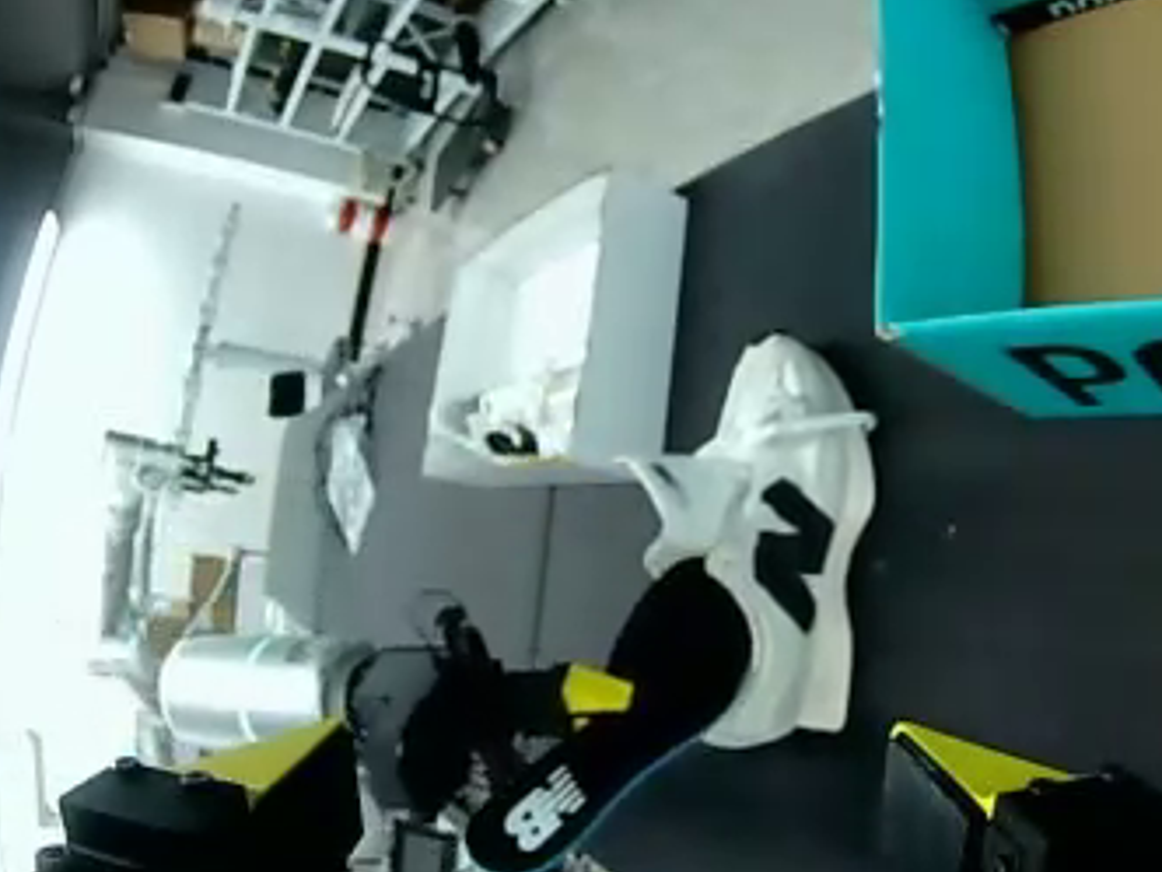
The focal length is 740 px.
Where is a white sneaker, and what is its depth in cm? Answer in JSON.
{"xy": [778, 492], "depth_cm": 46.5}
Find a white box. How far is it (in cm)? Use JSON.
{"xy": [568, 253], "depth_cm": 89.1}
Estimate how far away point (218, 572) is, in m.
4.00
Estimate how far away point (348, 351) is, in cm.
358.8
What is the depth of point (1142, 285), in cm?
33.1
